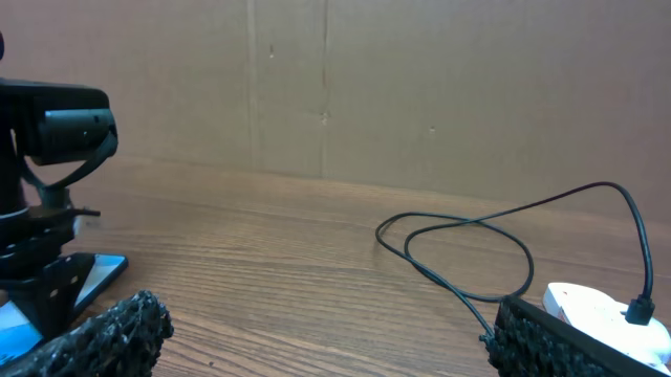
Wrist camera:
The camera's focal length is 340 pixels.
fingertip-to-connector at (642, 307) distance (mm) ... 317
